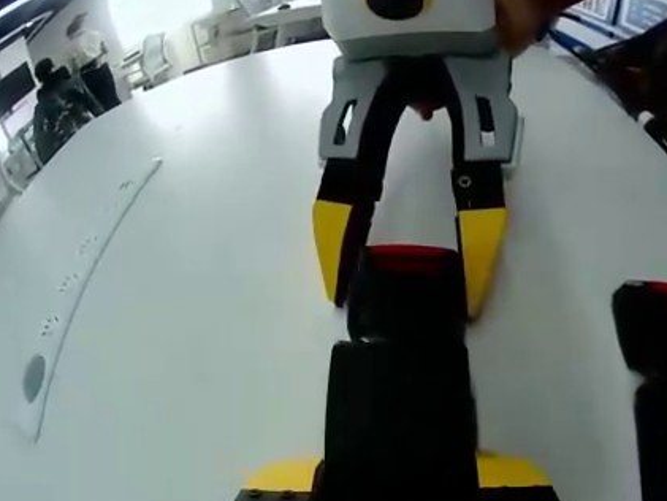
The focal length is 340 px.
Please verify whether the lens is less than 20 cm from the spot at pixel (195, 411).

Yes.

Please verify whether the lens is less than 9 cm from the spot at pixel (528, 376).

No.

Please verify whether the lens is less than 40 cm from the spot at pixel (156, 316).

Yes.

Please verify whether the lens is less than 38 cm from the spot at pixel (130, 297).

Yes.

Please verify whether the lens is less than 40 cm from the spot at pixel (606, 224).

Yes.

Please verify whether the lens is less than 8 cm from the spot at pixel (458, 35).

No.

